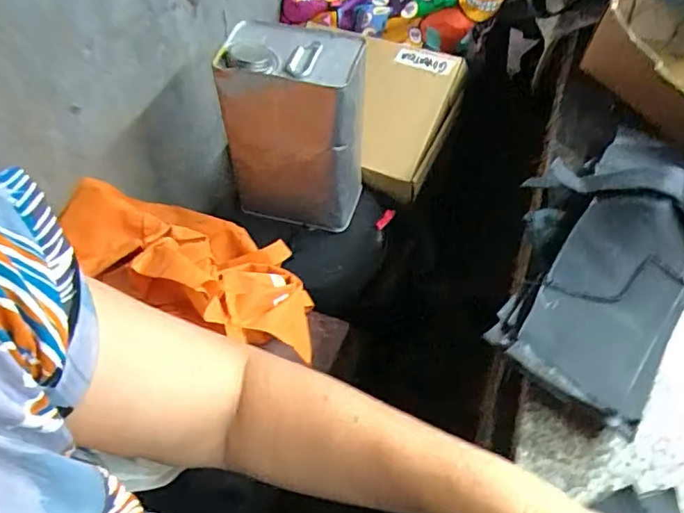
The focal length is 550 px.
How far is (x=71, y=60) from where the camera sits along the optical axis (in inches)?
22.34

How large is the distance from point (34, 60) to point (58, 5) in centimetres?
6.1

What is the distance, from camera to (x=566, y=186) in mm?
448

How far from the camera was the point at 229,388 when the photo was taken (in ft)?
1.124

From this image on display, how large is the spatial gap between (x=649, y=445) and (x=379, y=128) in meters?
0.700

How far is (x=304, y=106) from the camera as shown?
607 mm

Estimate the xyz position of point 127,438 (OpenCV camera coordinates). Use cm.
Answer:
(-12.1, 10.3, 30.4)

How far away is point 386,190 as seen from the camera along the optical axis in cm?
78.6

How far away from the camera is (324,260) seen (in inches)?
28.95

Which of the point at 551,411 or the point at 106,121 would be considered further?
the point at 106,121

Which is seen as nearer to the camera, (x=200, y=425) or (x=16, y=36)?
(x=200, y=425)

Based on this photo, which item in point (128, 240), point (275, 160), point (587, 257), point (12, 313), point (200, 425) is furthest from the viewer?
point (275, 160)

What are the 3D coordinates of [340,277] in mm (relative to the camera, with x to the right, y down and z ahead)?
(-2, 29, 723)

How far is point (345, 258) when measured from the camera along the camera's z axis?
0.735 m

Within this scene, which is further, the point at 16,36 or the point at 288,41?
the point at 288,41

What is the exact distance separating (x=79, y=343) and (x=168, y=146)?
0.559m

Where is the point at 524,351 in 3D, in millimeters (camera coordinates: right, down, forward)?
(120, 63, 355)

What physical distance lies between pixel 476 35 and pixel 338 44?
390 mm

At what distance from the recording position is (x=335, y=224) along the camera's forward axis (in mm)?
737

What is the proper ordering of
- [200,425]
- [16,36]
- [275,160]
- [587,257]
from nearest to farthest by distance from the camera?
[200,425], [587,257], [16,36], [275,160]

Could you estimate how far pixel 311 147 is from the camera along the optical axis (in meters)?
0.647

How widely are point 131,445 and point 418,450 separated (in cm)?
16.7

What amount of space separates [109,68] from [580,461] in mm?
599
